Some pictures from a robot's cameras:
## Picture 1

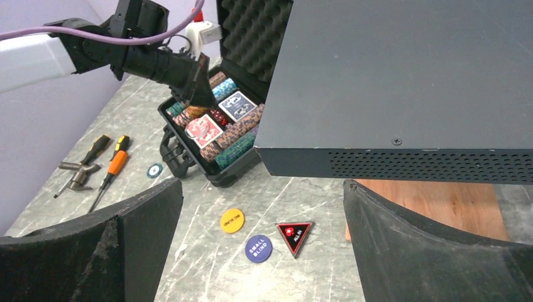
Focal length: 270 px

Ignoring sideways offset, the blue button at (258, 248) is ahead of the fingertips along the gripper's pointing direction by 4 inches.
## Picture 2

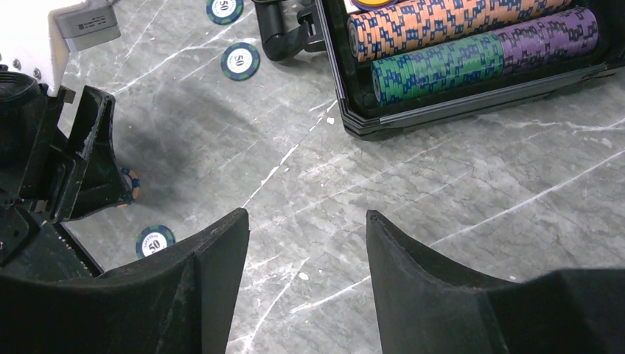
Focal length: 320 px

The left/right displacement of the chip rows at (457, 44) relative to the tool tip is 4 inches to the right.
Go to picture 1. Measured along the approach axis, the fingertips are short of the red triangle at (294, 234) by 4 inches.
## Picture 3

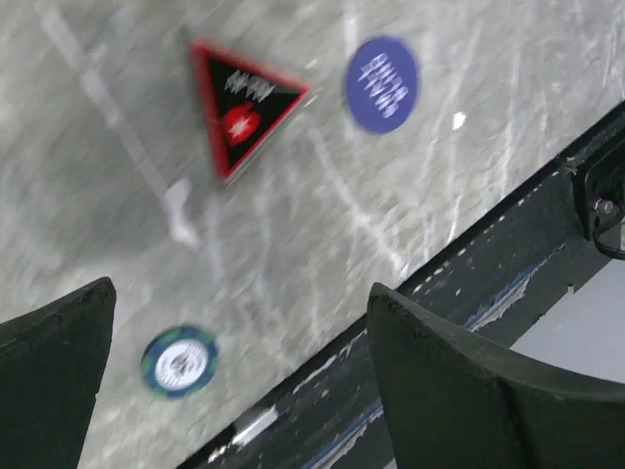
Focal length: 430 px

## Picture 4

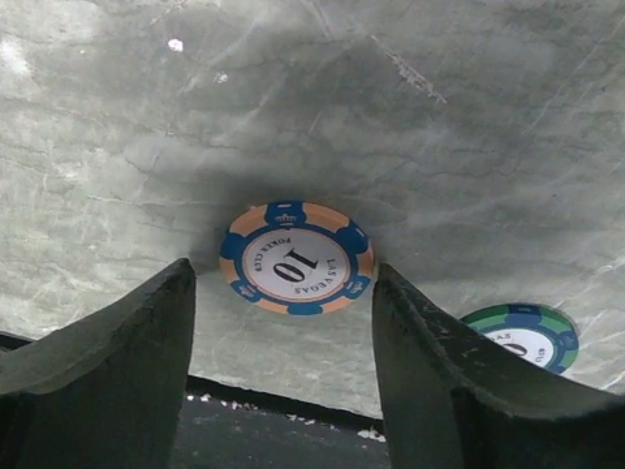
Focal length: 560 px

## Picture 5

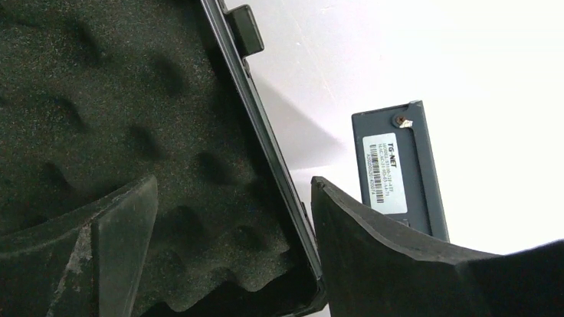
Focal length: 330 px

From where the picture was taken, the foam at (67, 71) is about 5 inches away.
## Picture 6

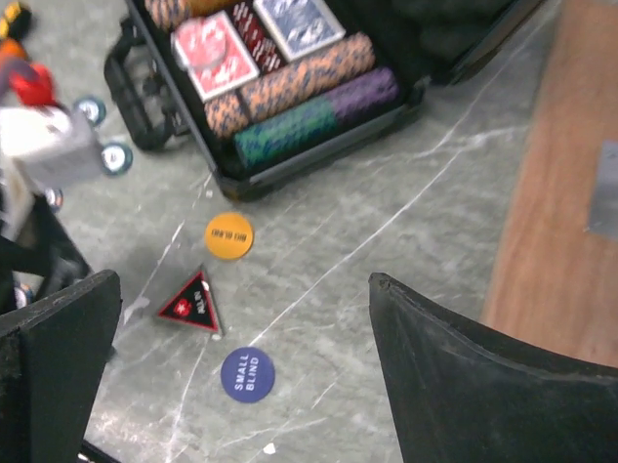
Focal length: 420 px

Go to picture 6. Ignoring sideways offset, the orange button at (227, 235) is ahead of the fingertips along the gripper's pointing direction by 7 inches.
